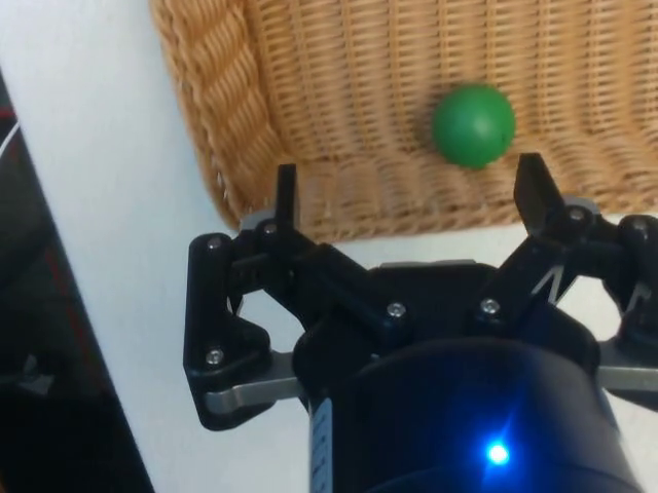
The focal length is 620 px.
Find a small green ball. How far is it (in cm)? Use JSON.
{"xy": [472, 125], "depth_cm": 33.4}
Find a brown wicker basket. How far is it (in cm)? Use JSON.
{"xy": [215, 92], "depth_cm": 32.3}
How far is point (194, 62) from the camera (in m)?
0.307
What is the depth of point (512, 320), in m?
0.133
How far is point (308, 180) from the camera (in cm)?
37.7
